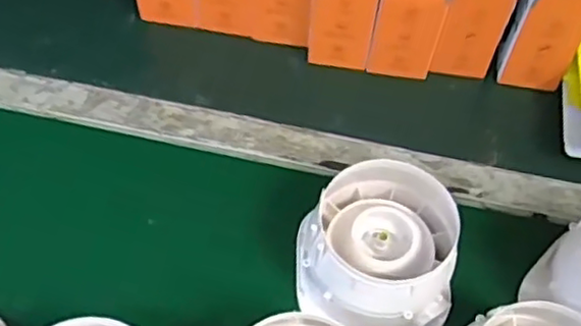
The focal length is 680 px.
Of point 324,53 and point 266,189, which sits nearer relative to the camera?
point 266,189

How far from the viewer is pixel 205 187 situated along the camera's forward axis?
2.165 ft

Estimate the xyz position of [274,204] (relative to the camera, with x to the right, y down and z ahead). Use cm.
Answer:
(-1.5, 4.1, 65.4)

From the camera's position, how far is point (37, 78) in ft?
2.375

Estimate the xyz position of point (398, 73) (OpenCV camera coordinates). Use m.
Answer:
(0.116, -0.095, 0.741)

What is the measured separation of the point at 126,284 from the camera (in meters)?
0.613

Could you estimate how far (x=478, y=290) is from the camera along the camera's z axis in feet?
2.033

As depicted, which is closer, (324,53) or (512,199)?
(512,199)

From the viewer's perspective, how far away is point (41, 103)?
706 mm

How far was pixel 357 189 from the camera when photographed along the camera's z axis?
2.034ft

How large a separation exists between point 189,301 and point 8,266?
0.548ft

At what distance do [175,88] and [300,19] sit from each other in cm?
15.4

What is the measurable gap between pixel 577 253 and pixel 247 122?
1.096 feet

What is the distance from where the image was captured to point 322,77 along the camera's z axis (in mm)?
755

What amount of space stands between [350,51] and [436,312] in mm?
295

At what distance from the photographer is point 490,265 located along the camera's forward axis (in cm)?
63.5

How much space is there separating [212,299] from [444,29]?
1.129ft

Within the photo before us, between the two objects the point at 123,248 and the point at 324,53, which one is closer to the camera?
the point at 123,248

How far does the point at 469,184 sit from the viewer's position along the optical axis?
0.669m

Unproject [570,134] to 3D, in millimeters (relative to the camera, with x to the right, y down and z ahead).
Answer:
(278, -27, 680)

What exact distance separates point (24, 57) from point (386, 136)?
423 millimetres
